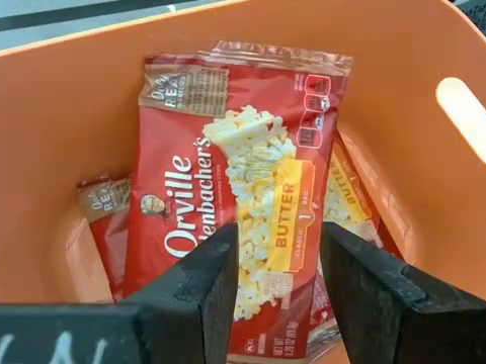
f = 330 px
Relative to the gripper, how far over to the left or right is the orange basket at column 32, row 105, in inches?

I'd say 4.8 in left.

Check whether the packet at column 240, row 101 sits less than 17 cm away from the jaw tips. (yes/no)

Yes.

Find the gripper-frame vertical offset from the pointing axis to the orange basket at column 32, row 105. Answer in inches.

The gripper should go 1.5 in up.

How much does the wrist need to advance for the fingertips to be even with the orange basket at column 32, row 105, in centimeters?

7.2 cm in the pointing direction.

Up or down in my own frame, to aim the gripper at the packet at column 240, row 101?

It's up in the gripper's frame.

